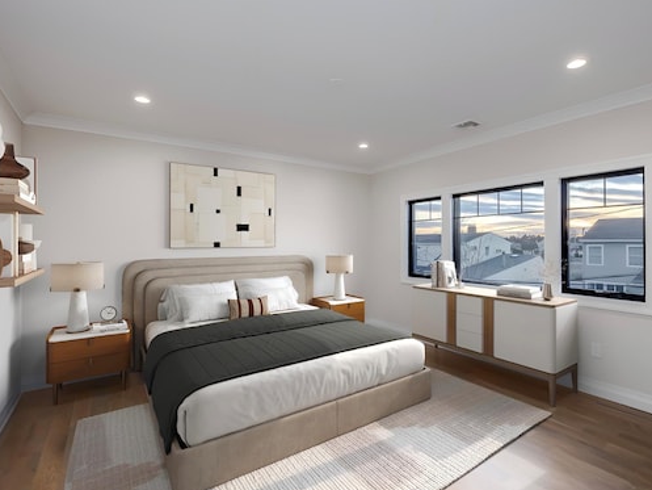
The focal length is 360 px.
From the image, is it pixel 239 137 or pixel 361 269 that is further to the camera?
pixel 361 269

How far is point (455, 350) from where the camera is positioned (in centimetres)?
384

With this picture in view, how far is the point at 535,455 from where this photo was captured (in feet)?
7.41

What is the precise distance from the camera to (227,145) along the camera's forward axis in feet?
14.5

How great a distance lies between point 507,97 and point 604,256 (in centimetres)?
168

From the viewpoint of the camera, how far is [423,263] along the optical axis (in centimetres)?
505

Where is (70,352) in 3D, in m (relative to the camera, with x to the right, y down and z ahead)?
(-2.15, 0.91, 3.18)

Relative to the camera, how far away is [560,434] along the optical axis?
2.49 metres

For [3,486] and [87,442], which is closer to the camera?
[3,486]

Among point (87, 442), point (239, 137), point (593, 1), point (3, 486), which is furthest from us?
point (239, 137)

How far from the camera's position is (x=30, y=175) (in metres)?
2.77

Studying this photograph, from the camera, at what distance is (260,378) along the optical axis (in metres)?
2.29

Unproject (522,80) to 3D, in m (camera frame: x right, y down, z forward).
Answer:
(1.47, -1.23, 2.60)

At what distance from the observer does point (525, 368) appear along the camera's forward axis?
313cm

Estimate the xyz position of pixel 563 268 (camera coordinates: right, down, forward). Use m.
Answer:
(2.30, 0.23, 3.35)

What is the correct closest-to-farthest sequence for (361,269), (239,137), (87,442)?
(87,442) → (239,137) → (361,269)

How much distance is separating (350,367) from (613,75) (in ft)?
9.33

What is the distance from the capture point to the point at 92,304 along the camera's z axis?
377 centimetres

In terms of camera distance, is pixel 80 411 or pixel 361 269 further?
pixel 361 269

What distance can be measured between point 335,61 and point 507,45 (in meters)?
1.08

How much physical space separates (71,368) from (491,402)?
141 inches

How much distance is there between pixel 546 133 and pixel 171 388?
3840 millimetres

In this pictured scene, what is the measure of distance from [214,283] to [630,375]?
4.03 meters
